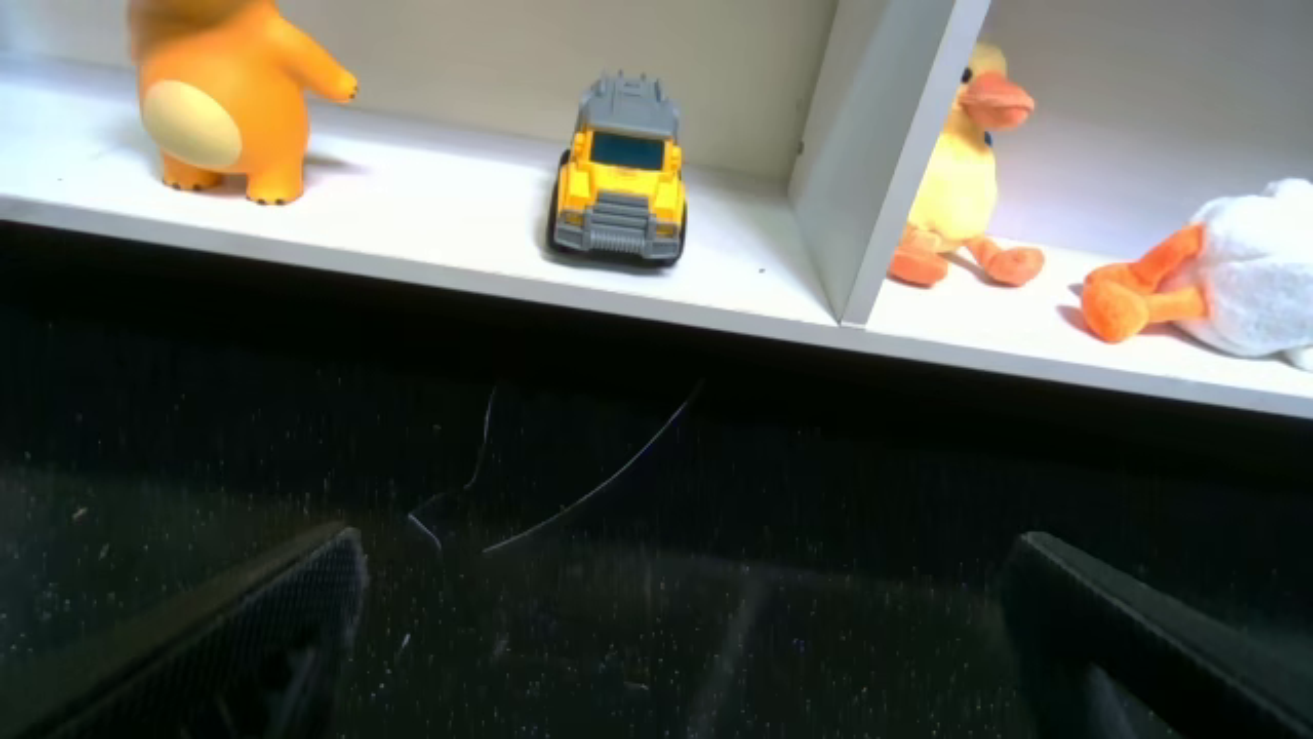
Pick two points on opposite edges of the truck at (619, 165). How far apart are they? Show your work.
Real size ≈ 5.9 cm
Edges: (561, 157), (683, 175)
Size in pixels = √((683 − 561)² + (175 − 157)²) = 123 px
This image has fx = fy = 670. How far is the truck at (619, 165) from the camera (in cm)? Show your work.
Depth = focal length × real size ÷ size in pixels = 670 × 5.9 ÷ 123 = 32.1 cm
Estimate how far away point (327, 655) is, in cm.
9.5
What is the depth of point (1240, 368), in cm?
33.6
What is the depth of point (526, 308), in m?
0.33
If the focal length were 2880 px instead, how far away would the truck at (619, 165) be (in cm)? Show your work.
Depth = focal length × real size ÷ size in pixels = 2880 × 5.9 ÷ 123 = 138.1 cm
